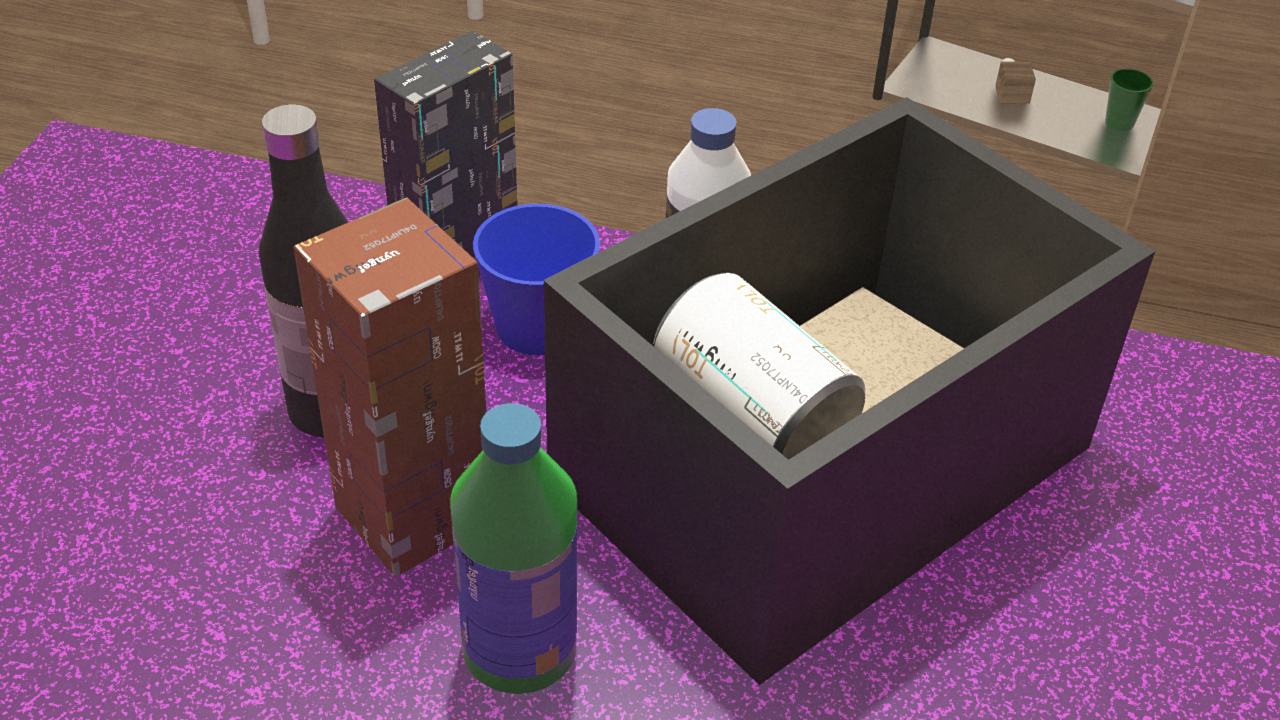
nearest to cam (the cup located at (528, 257)|pixel (839, 118))	cup located at (528, 257)
true distance the bottle located at (515, 557) to the cup located at (528, 257) (cm)	35.0
the box located at (451, 134) z-depth (cm)	103.5
proximity winner the bottle located at (515, 557) vs pixel (491, 296)	bottle located at (515, 557)
pixel (528, 318) depth value (cm)	104.7
pixel (474, 617) range from camera (cm)	84.4
pixel (757, 288) or pixel (753, 630) nearer camera	pixel (753, 630)
